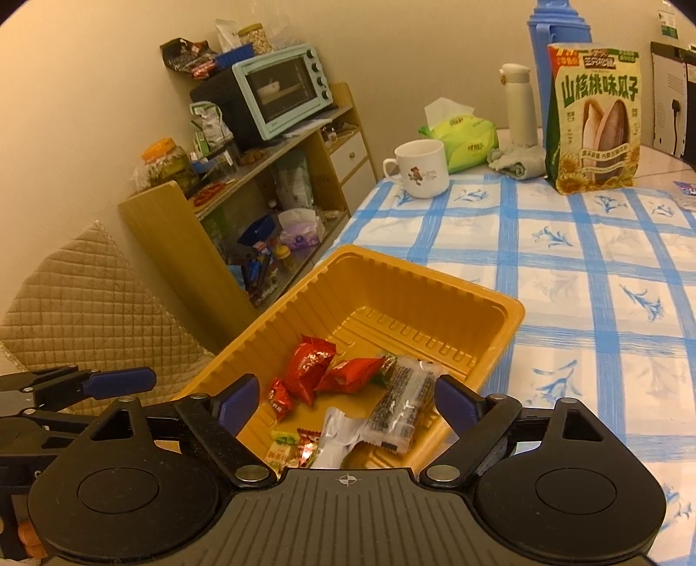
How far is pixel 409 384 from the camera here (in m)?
0.263

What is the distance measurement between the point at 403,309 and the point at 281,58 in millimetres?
1053

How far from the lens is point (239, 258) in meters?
1.007

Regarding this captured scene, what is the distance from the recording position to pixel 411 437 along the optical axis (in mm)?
232

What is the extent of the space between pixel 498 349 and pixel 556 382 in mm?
87

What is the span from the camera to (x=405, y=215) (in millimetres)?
500

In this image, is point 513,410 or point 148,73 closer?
point 513,410

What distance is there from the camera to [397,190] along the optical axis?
0.565 m

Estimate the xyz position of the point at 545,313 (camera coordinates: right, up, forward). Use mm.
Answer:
(203, -13, 290)

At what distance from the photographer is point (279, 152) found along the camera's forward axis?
87.7cm

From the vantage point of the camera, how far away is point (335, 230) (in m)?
1.181

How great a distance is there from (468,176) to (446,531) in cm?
59.5

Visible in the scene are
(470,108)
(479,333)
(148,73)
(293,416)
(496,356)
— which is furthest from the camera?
(148,73)

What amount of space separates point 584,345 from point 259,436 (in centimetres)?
32.9

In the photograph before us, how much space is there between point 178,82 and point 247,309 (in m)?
0.887

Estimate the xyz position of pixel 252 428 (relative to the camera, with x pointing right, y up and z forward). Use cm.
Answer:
(-9.6, -12.8, 30.1)

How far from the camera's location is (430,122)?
1.754 feet

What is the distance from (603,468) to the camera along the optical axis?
47 mm

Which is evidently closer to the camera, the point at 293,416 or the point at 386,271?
the point at 293,416

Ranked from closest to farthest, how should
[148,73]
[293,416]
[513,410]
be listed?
[513,410] < [293,416] < [148,73]

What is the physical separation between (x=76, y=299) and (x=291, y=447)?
2.349 feet

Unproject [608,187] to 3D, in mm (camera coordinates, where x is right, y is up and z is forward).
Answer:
(445, 194, 395)
